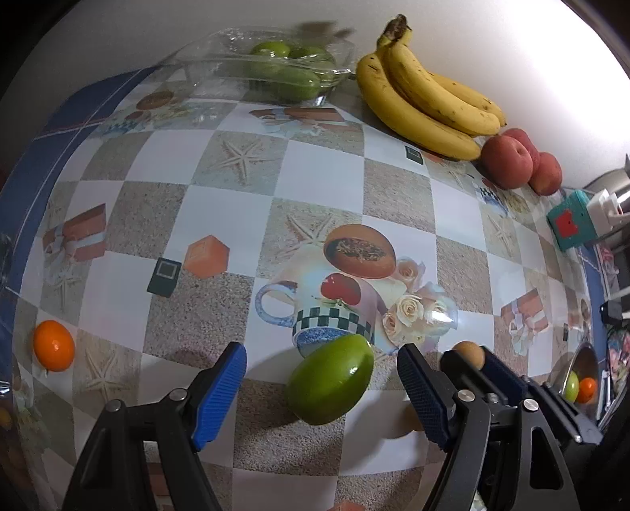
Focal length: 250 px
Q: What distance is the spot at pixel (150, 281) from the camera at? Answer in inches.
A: Around 5.3 in
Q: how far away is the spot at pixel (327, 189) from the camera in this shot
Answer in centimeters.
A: Around 18.3 cm
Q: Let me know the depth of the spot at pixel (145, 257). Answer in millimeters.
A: Around 140 mm
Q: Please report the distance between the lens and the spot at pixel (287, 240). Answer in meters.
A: Around 0.162 m
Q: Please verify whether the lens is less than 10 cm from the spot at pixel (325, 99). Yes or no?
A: No
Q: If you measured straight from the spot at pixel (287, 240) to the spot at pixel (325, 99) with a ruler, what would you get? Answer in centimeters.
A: Around 18.3 cm
